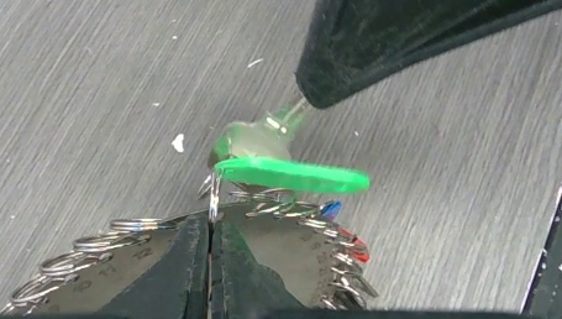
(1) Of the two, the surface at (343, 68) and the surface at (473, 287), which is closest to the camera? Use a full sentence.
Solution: For the surface at (343, 68) versus the surface at (473, 287), closer to the camera is the surface at (343, 68).
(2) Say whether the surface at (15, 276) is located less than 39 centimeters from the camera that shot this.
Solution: yep
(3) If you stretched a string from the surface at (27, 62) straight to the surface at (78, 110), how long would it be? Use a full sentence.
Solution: The direct distance between the surface at (27, 62) and the surface at (78, 110) works out to 4.7 centimeters.
